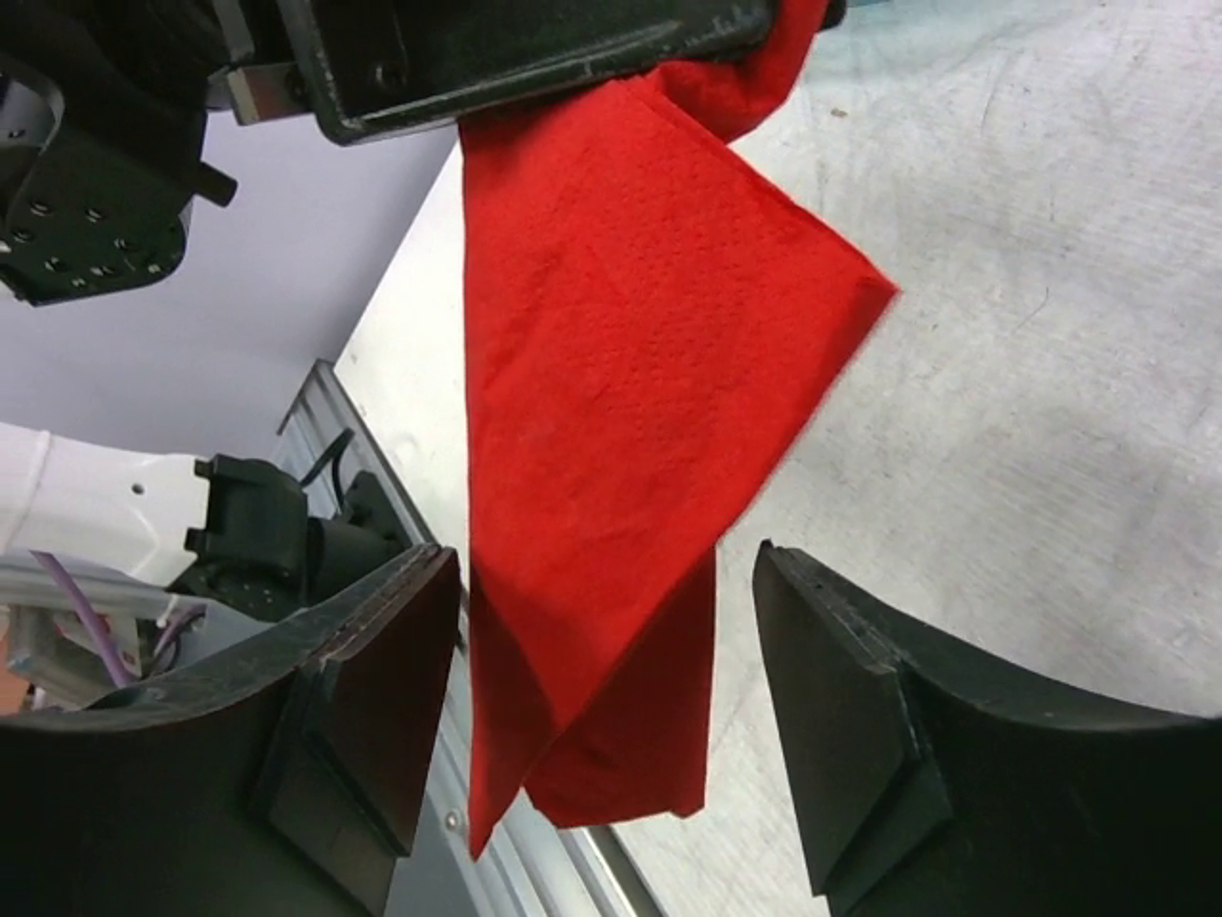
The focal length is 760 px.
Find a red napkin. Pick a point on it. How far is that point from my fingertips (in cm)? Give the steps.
Where the fingertips would meet: at (592, 550), depth ~ 14.9 cm
Red napkin: at (631, 383), depth ~ 11.0 cm
Forward = object depth - fingertip depth = 11.0 - 14.9 = -3.9 cm
Right of the fingertips ~ 0.6 cm
Down from the fingertips ~ -2.9 cm
Straight-line distance = sqrt(forward**2 + right**2 + down**2) = sqrt((-3.9)**2 + 0.6**2 + (-2.9)**2) = 4.9 cm
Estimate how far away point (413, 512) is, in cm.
55.5
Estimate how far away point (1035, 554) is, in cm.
26.4
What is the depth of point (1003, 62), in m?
0.325
